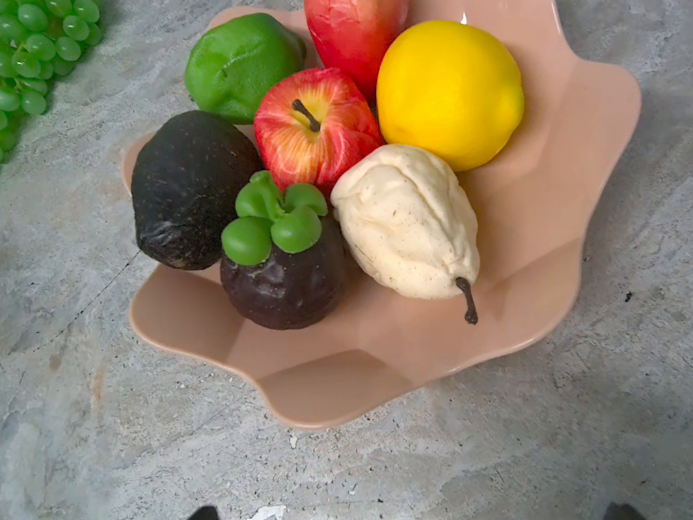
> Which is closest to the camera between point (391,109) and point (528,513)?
point (528,513)
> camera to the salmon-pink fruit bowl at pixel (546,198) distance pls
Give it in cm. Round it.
20
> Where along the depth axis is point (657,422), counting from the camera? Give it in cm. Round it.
17
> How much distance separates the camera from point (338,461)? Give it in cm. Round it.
22
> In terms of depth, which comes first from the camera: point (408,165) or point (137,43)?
point (408,165)
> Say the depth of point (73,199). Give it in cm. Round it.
38
